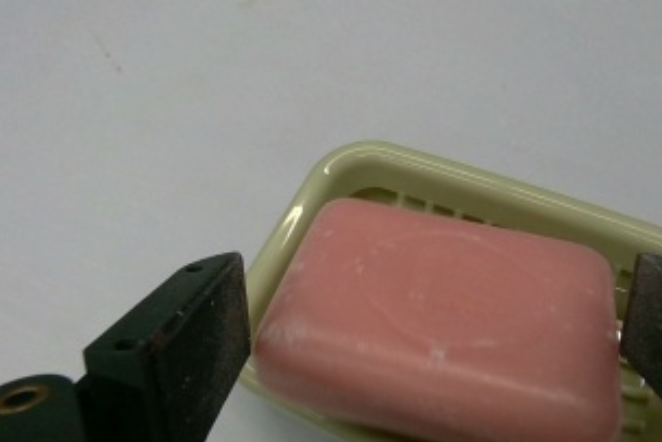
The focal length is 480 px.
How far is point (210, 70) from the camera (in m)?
0.219
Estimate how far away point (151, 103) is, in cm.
21.4
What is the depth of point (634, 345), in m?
0.095
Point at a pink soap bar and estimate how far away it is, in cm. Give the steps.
Pixel: (436, 332)
Edges: (275, 294), (618, 368)
Size in pixels = sqrt((618 - 275)^2 + (368 - 294)^2) = 351 px
Physical size ≈ 7.2 cm
Depth = focal length * physical size / size in pixels = 480 * 7.2 / 351 = 9.8 cm
